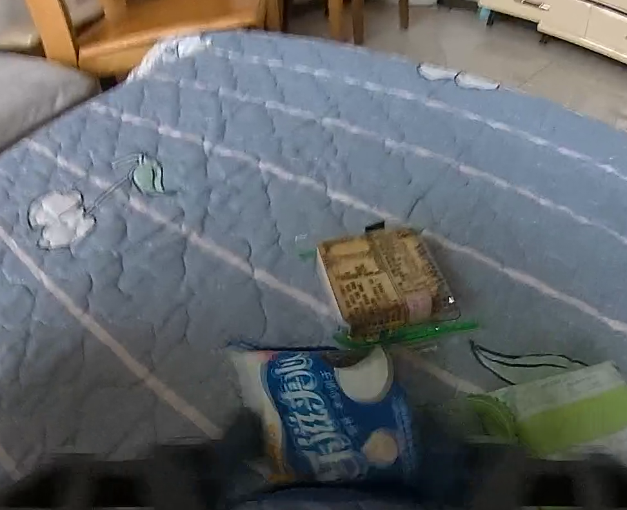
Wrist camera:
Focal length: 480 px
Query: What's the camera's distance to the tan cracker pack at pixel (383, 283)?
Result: 19.2 centimeters
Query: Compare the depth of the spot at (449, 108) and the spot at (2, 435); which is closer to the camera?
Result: the spot at (2, 435)
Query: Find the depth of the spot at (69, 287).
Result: 20.8 centimeters
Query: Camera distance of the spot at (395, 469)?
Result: 10.6 centimeters
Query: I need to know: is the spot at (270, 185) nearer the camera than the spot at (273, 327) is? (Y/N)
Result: N
